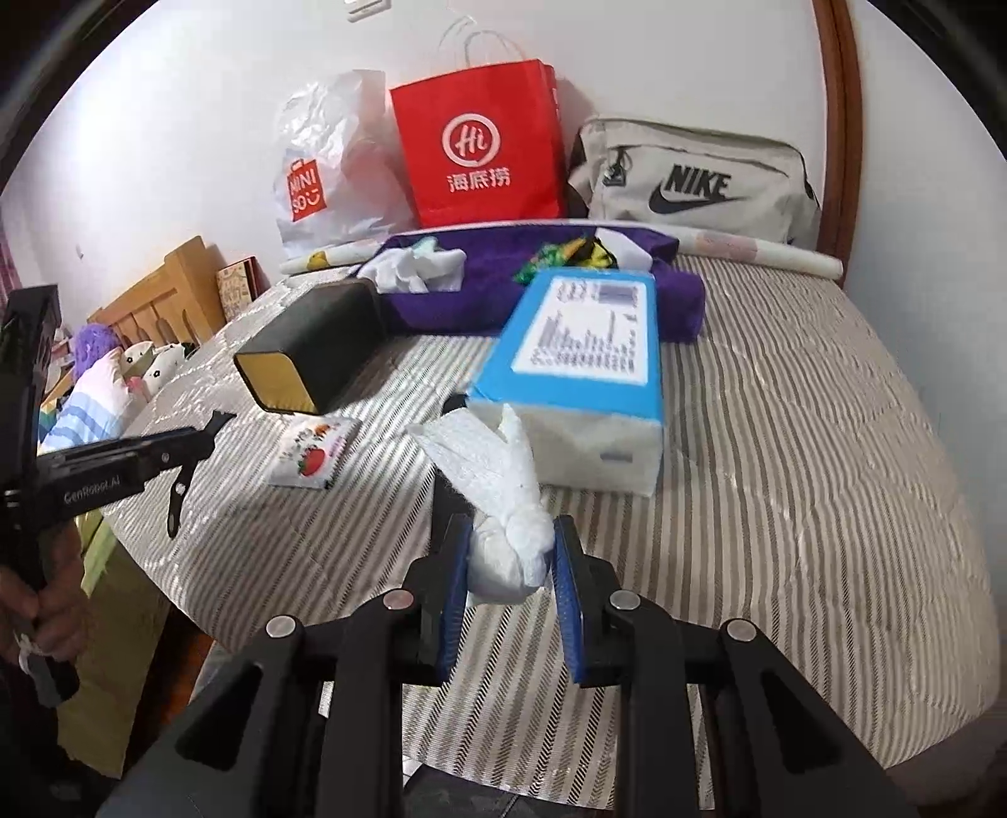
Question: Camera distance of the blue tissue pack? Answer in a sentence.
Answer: The blue tissue pack is at a depth of 18.3 centimetres.

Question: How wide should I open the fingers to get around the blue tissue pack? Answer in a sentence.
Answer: To fit around the blue tissue pack, the fingers should spread 8.6 centimetres.

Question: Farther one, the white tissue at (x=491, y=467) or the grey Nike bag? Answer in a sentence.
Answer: Checking the white tissue at (x=491, y=467) against the grey Nike bag, the farther from the camera turns out to be the grey Nike bag.

